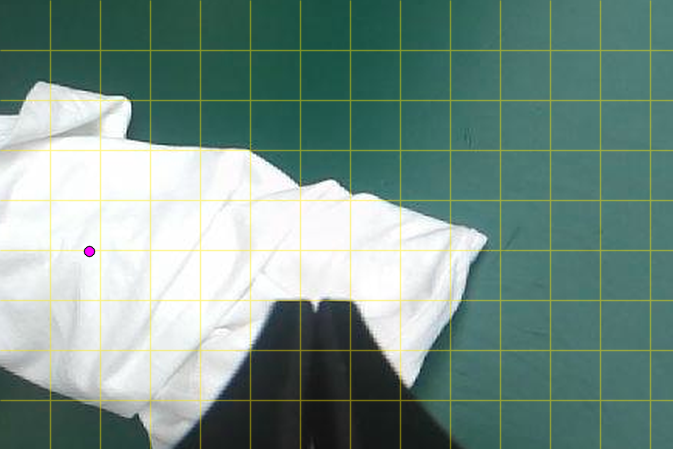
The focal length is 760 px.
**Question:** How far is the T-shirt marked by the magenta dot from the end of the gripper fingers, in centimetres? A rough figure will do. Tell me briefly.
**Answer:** Looks like 29 cm.

